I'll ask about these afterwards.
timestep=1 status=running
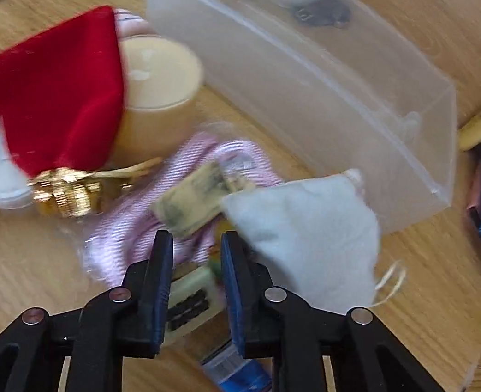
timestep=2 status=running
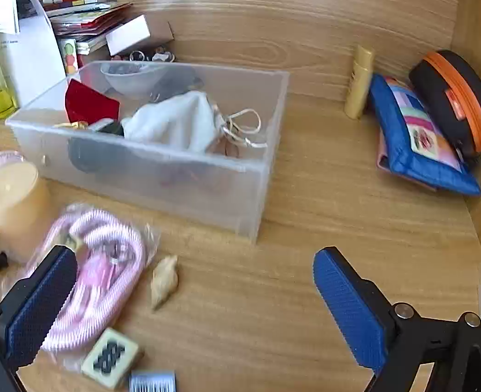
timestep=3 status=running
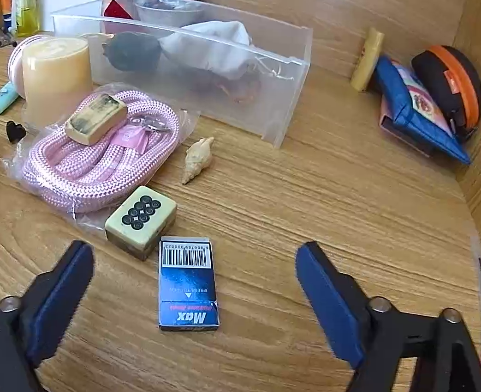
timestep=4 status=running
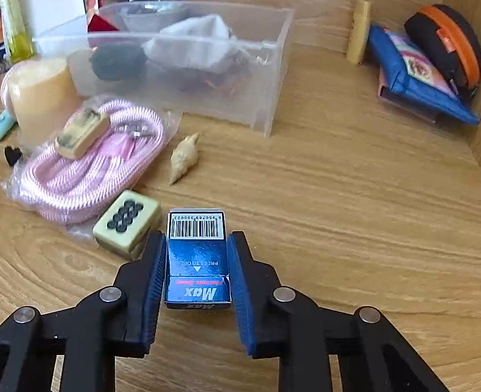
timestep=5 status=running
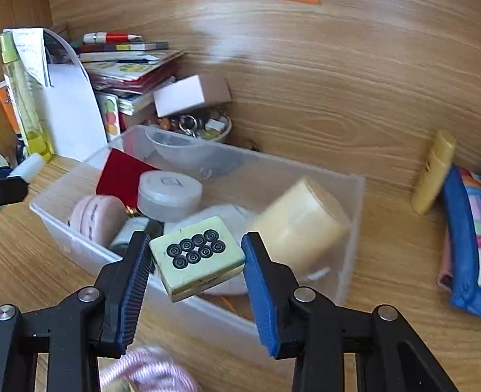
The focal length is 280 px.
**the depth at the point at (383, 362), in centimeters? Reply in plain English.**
5.7 centimeters, roughly.

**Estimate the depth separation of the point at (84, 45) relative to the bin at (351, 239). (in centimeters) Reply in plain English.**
Approximately 15.2 centimeters.

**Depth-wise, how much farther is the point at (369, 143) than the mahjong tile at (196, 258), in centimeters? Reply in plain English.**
22.7 centimeters behind.

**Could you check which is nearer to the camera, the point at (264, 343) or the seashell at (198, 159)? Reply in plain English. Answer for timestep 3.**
The point at (264, 343) is closest.

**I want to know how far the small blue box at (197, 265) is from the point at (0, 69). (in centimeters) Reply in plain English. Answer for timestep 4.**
Close to 47.5 centimeters.

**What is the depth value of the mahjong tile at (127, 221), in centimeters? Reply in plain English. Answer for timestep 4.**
The mahjong tile at (127, 221) sits about 14.3 centimeters away.

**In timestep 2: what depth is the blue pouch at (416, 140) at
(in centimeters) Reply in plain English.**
Around 24.1 centimeters.

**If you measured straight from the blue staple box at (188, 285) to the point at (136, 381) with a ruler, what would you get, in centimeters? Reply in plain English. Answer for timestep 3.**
Just about 5.3 centimeters.

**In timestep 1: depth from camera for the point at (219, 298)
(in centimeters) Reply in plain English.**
Maybe 12.3 centimeters.

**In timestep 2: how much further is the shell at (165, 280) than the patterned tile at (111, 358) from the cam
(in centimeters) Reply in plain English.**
Depth difference is 4.6 centimeters.

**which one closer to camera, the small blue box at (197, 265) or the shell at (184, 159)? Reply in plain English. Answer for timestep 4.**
The small blue box, by the look of it.

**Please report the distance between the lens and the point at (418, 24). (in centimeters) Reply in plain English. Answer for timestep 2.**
Maybe 29.3 centimeters.

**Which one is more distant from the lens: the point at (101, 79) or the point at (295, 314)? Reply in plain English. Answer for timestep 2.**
The point at (101, 79) is more distant.

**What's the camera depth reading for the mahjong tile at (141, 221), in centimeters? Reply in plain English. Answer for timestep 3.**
Estimated at 13.7 centimeters.

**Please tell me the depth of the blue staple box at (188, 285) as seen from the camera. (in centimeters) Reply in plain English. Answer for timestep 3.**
That's 13.0 centimeters.

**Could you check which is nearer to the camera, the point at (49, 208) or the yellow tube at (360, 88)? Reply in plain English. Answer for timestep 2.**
Should be the point at (49, 208).

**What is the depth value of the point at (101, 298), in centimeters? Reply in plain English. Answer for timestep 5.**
7.3 centimeters from the camera.

